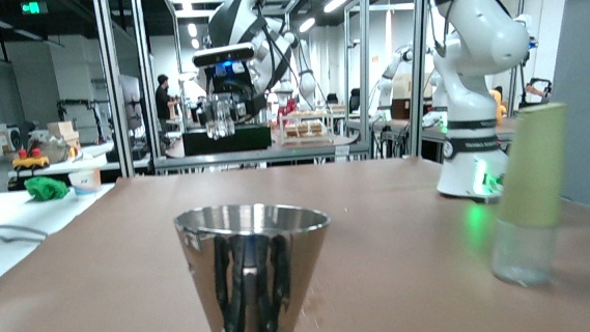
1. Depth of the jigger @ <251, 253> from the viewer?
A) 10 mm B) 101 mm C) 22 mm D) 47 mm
B
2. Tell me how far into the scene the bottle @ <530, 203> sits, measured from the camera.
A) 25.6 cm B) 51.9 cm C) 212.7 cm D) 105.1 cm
B
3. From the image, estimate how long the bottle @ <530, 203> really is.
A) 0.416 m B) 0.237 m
B
